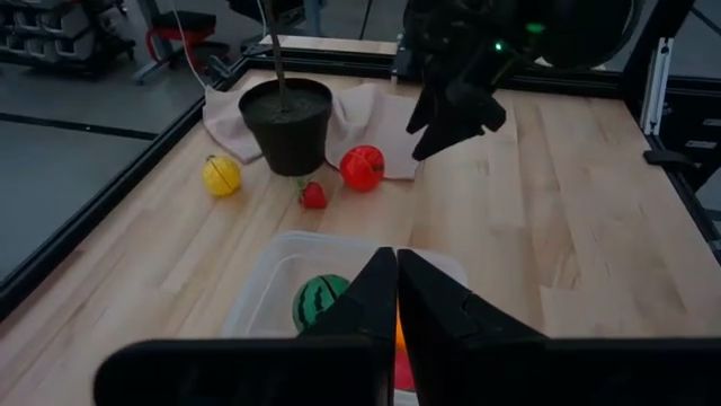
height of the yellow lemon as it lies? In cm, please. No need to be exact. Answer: 4
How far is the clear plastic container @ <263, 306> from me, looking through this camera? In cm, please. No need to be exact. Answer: 31
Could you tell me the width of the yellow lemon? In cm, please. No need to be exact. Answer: 5
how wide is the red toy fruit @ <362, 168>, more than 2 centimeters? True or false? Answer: True.
